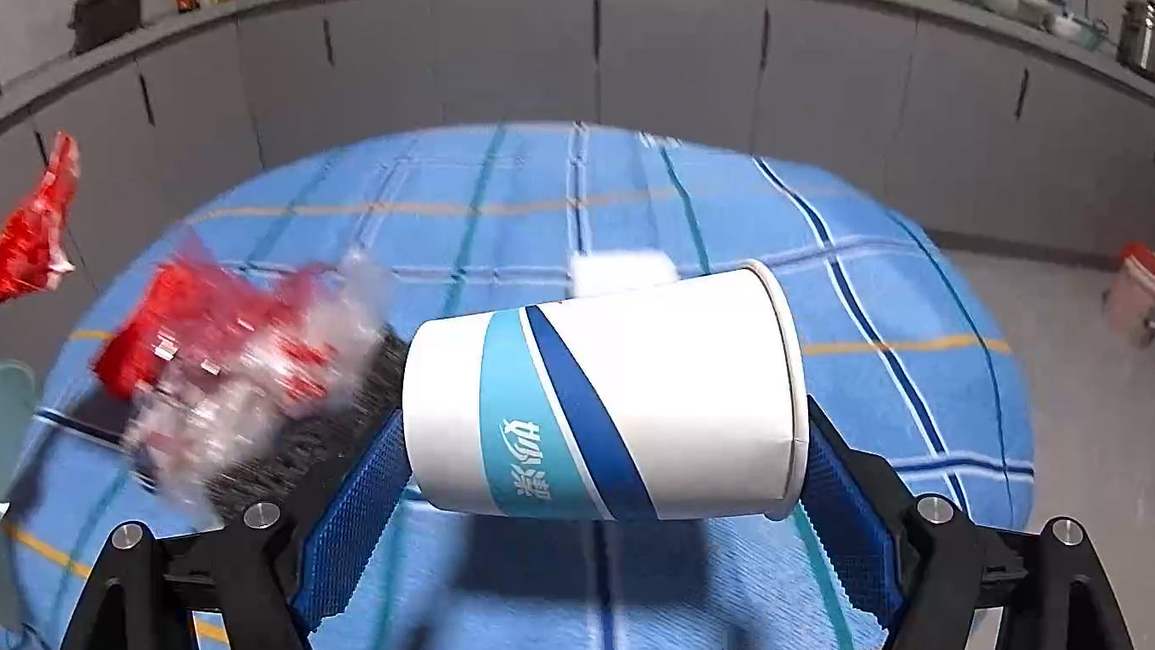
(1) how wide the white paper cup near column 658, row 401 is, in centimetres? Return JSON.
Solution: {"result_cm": 5.1}
